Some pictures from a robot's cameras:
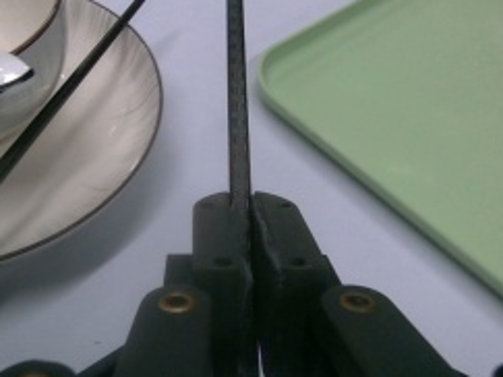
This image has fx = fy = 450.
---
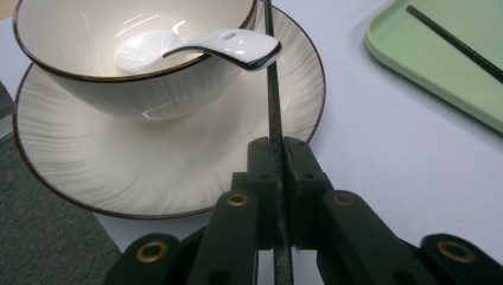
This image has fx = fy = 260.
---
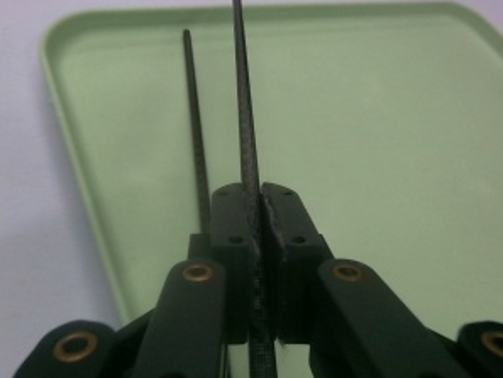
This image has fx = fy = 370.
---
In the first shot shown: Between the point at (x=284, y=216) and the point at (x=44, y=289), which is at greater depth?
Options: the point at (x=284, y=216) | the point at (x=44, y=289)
the point at (x=44, y=289)
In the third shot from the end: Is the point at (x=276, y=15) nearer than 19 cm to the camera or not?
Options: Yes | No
No
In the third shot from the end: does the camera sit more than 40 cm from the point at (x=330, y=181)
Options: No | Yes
No
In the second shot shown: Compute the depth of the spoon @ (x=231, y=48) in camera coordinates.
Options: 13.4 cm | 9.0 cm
9.0 cm
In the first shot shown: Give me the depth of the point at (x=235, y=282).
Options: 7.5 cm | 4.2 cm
7.5 cm
